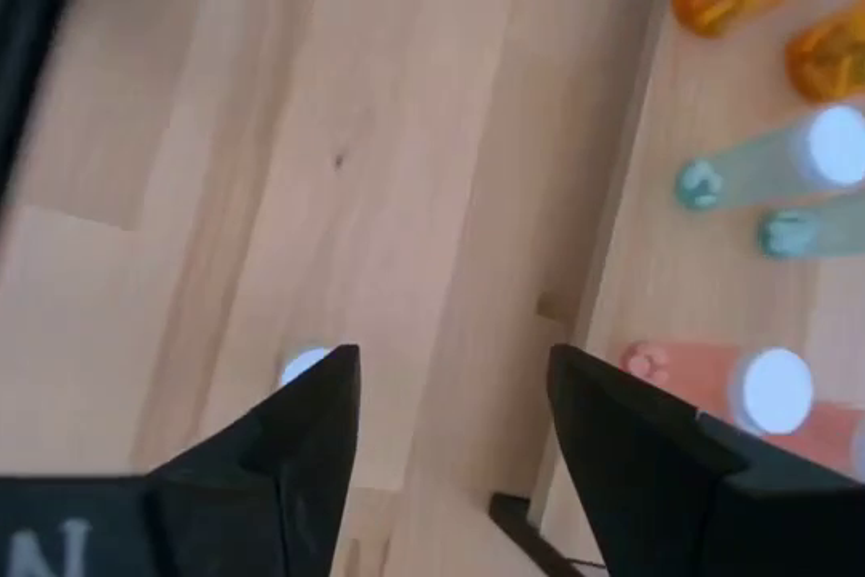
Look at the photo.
Distance from the end of the fingers to the orange bottle at (x=851, y=55), please. In m, please. Leave out the unit. 0.247
Distance from the end of the fingers to the white cap at (x=772, y=387), please. In m, please. Leave out the unit. 0.120
